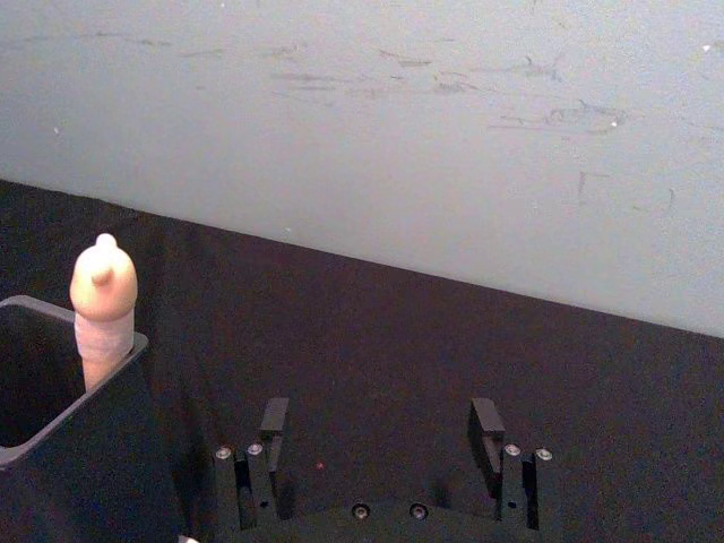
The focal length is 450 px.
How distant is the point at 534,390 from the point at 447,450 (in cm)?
8.2

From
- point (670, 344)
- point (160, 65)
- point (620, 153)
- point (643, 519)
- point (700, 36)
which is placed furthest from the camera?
point (160, 65)

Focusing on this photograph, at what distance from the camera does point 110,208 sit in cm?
49.4

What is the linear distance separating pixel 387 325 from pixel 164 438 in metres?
0.175

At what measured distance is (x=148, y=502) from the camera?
170mm

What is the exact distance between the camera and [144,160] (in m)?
0.473

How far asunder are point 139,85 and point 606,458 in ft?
1.612

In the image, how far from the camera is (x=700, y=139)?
0.303 m

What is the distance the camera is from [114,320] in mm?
130

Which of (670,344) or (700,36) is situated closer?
(700,36)

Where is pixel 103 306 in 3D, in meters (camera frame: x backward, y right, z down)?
(-0.124, -0.072, 0.010)

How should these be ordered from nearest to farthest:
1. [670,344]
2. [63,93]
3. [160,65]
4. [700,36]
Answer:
[700,36] → [670,344] → [160,65] → [63,93]

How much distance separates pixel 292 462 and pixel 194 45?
0.353 metres

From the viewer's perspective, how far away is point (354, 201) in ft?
1.362

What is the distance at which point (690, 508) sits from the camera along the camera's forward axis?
238mm

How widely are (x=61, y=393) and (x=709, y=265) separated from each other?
1.405 feet

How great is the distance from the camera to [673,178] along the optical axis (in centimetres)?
32.0

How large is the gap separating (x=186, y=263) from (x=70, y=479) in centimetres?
29.9

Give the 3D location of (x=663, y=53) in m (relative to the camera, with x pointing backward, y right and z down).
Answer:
(-0.286, 0.197, -0.141)

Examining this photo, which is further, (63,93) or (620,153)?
(63,93)

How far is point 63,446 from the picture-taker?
0.125 m

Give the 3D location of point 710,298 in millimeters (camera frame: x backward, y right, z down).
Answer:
(-354, 282, 21)

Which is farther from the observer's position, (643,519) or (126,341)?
(643,519)
